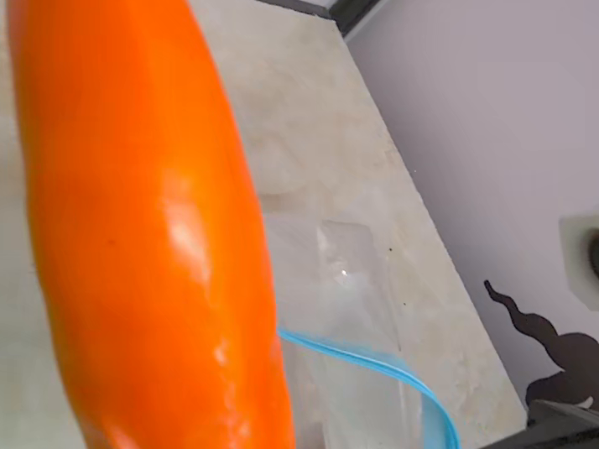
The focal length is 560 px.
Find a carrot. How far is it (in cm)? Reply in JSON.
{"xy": [144, 231], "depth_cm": 5.5}
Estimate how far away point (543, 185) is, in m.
0.61
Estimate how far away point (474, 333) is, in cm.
59.1
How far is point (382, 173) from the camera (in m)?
0.61
